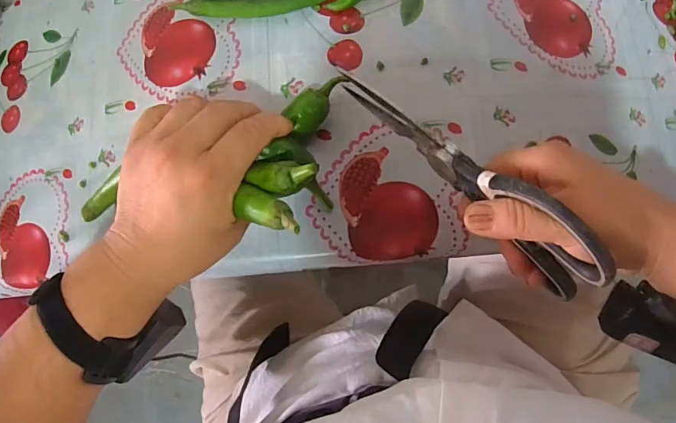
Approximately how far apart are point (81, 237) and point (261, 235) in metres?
0.148

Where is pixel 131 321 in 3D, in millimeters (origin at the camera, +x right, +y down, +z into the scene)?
(-120, 62, 252)

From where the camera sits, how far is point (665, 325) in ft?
0.770

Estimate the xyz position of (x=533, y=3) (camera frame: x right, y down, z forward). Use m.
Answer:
(0.156, -0.170, 0.331)

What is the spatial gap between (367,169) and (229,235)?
0.106 m

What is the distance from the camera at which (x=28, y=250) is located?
1.081 ft

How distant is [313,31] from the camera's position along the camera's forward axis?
33.8cm

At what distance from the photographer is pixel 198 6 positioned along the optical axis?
1.087 feet

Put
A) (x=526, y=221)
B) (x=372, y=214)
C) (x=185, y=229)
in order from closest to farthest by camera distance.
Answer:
(x=526, y=221)
(x=185, y=229)
(x=372, y=214)

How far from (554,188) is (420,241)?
106 millimetres

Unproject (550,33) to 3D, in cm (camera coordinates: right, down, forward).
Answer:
(16.6, -14.3, 32.7)

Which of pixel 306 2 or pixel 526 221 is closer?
pixel 526 221

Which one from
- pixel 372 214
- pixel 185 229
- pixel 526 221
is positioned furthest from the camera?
pixel 372 214

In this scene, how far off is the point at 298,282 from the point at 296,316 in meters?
0.080

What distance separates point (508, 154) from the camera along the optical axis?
258 millimetres

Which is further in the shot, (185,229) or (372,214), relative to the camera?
(372,214)

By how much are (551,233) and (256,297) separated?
371mm

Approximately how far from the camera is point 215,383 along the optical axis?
474mm

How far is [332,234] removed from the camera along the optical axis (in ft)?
1.038

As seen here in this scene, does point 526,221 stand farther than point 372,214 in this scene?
No

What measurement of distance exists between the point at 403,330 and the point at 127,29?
33.1 centimetres

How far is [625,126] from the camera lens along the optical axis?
0.314 m

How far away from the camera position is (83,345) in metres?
0.237
